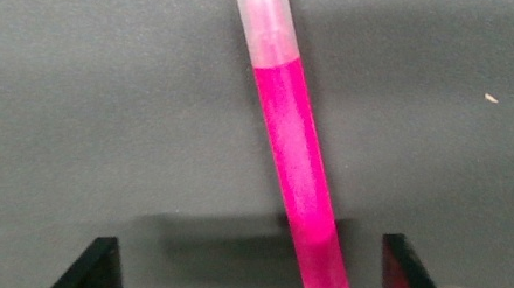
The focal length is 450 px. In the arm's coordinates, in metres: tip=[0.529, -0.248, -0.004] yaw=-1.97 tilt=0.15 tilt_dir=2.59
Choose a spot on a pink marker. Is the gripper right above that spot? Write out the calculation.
Pink marker: pixel (292, 160)
Where the gripper would land: (254, 253)
Offset right in the image ≈ 0.015 m
Offset up in the image ≈ 0.044 m
Image right, in the arm's axes = (cos(yaw), sin(yaw)) = (cos(-1.97), sin(-1.97)) = (-0.389, -0.921)
Image up, in the arm's axes = (-sin(yaw), cos(yaw)) = (0.921, -0.389)
Move = offset right * image right + offset up * image up = 0.015 * (-0.389, -0.921) + 0.044 * (0.921, -0.389) = (0.035, -0.031) m
Target = tip + move = (0.529, -0.248) + (0.035, -0.031) = (0.564, -0.279) m
Distance to move = sqrt(0.035^2 + (-0.031)^2) = 0.047 m
Lined up (within 0.02 m)? 0.047 >= 0.02, so no
